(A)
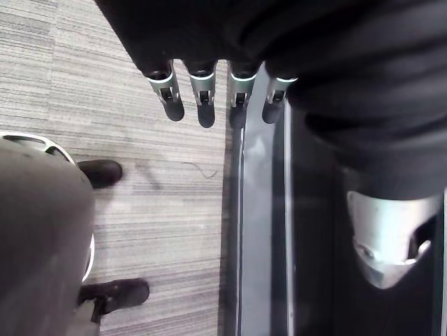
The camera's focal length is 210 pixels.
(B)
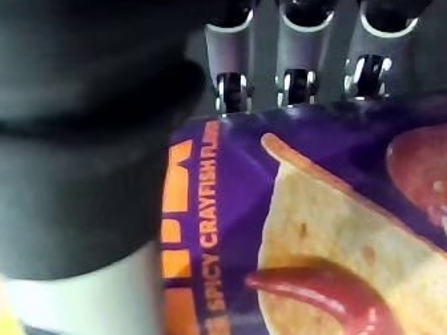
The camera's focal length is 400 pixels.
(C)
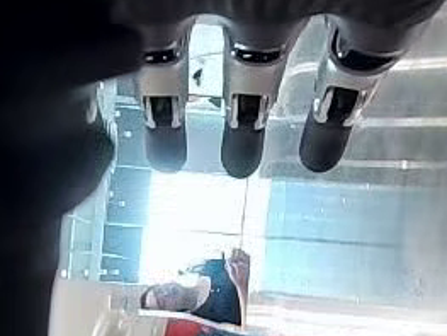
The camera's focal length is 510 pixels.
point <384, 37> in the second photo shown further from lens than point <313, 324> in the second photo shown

Yes

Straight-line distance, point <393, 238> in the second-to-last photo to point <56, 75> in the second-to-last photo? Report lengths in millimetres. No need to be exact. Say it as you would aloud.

Seventy-four millimetres

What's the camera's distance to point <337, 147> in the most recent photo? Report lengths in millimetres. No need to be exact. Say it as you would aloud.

One hundred seventy-four millimetres

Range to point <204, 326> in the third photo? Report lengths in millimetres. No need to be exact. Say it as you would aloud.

One hundred sixty-nine millimetres

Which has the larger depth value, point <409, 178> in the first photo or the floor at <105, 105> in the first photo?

The floor at <105, 105> in the first photo

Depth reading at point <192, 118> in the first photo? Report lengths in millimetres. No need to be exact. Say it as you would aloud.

Six hundred twenty-four millimetres

